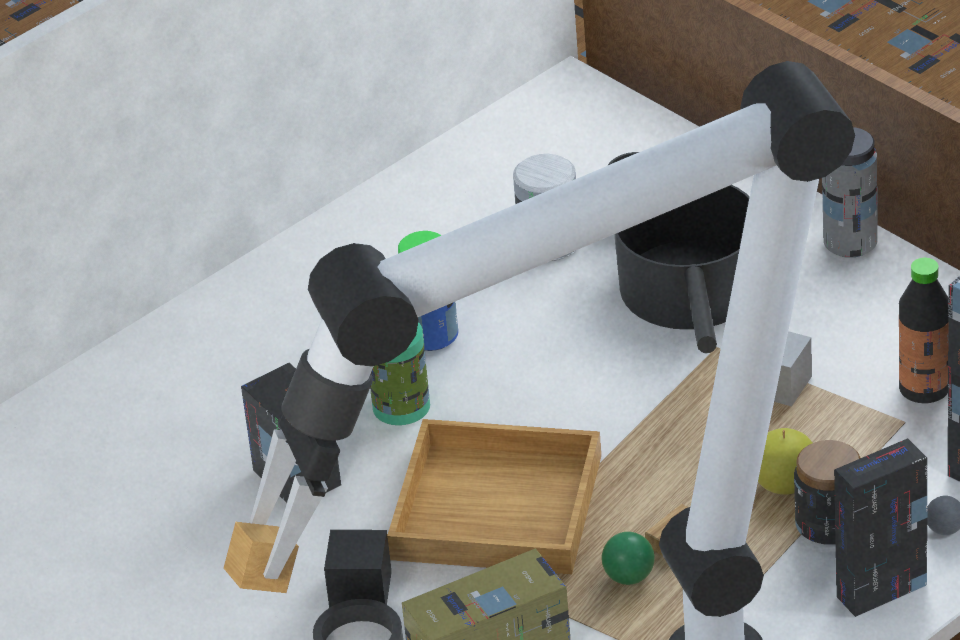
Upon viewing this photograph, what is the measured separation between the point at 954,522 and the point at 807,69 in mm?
709

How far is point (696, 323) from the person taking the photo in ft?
14.000

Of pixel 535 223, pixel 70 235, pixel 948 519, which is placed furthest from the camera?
pixel 70 235

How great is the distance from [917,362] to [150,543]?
0.874 m

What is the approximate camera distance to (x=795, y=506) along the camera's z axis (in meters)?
4.139

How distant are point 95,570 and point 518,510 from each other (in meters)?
0.467

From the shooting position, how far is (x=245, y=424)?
4367mm

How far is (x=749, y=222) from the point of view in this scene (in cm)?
365.0

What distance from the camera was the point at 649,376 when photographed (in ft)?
14.372

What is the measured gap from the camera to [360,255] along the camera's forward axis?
3.542 metres

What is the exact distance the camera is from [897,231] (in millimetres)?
4617

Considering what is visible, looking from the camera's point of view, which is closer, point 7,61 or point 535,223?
point 535,223

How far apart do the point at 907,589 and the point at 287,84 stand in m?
0.996

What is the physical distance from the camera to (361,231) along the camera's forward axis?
4628 mm

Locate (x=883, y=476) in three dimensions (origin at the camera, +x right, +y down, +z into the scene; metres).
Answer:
(0.415, 0.161, 3.950)

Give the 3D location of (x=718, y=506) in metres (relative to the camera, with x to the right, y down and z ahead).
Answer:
(0.237, 0.186, 3.824)

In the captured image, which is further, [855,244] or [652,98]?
[652,98]
